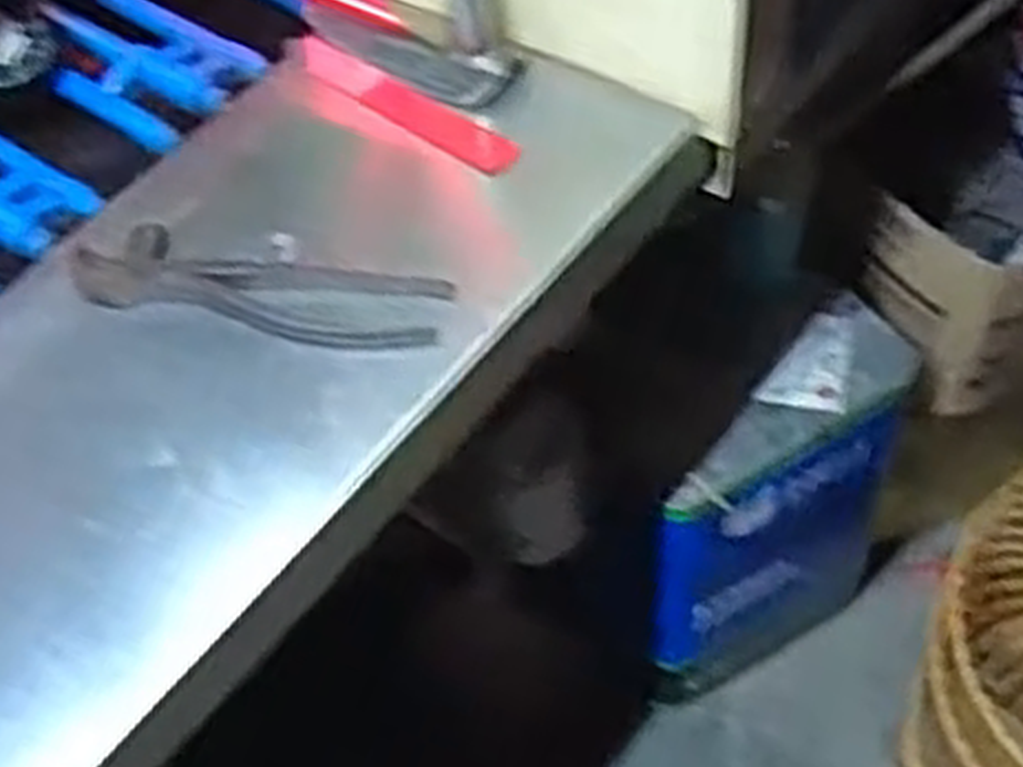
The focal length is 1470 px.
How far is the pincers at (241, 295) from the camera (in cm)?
74.2
